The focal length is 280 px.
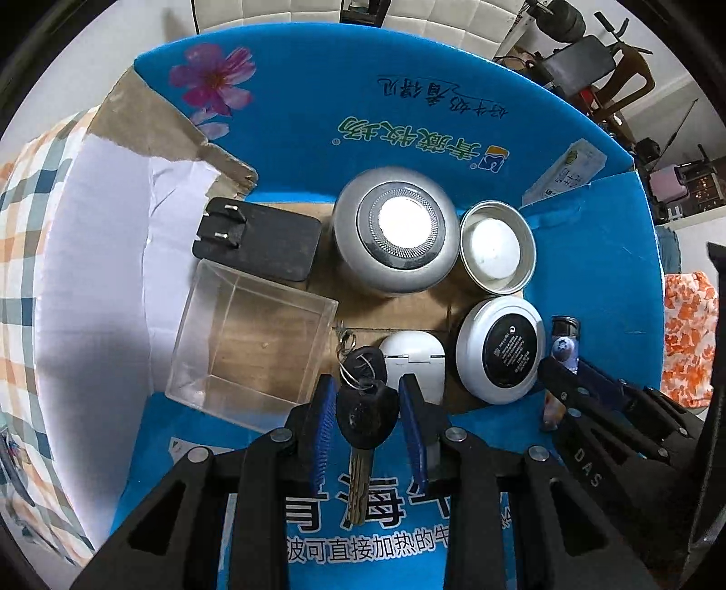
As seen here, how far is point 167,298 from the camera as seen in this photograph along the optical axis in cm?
12.9

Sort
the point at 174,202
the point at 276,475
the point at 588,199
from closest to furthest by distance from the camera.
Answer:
1. the point at 276,475
2. the point at 174,202
3. the point at 588,199

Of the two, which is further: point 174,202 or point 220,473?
point 174,202

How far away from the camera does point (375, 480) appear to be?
0.128 meters

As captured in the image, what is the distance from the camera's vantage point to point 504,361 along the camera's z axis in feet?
0.521

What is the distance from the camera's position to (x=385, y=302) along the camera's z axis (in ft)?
0.593

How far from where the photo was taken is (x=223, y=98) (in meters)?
0.097

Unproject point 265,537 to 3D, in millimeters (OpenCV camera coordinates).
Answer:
(-21, 47, 40)

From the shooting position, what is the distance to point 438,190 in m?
0.136

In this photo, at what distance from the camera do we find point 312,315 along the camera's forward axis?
0.169 metres

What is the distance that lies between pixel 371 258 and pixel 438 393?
9.4 cm

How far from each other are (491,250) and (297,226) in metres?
0.124

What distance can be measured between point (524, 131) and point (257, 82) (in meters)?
0.148

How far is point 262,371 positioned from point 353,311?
6.9 centimetres

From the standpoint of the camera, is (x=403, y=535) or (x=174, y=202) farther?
(x=174, y=202)

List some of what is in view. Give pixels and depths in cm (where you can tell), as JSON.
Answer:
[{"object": "clear plastic box", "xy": [249, 349]}, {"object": "open tin", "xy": [497, 245], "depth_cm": 16.8}, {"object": "white earbud case", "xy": [413, 358], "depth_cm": 16.0}, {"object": "black label", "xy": [504, 349], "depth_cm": 15.9}, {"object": "open blue cardboard box", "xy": [408, 113], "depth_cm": 11.8}, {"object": "black key", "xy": [366, 415], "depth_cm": 11.3}]

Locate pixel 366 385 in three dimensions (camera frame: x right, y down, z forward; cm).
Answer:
(0.1, 3.3, 11.7)

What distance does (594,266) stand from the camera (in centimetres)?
15.0
